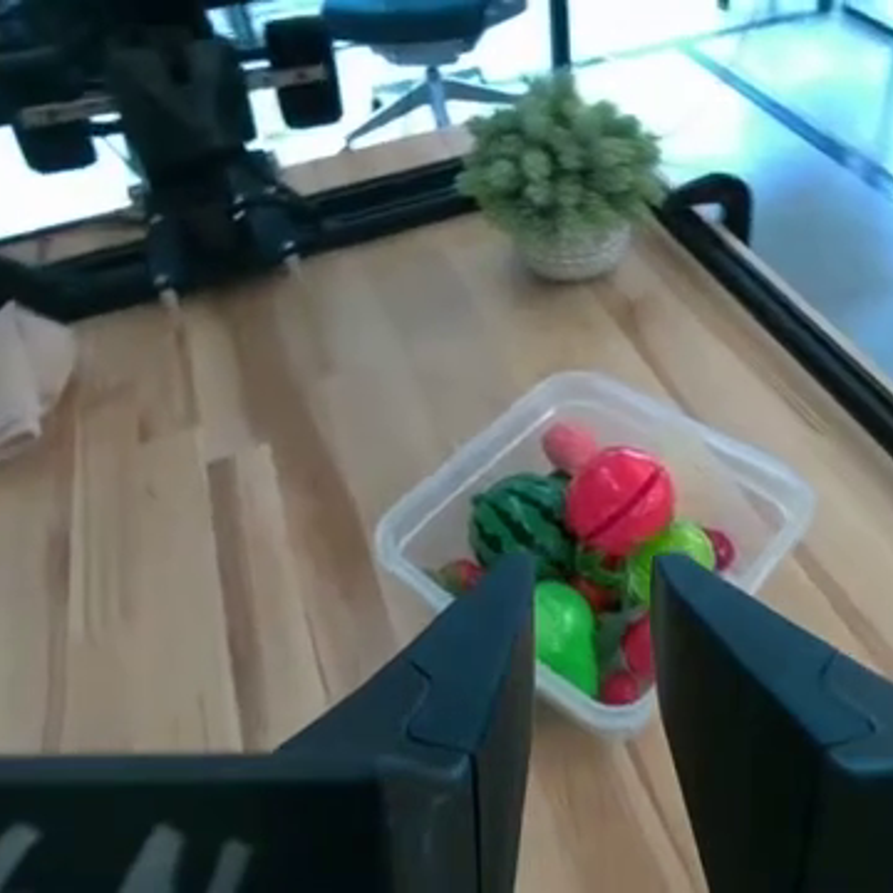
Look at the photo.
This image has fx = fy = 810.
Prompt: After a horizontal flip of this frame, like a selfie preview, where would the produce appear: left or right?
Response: left

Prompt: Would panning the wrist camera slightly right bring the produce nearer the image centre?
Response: yes

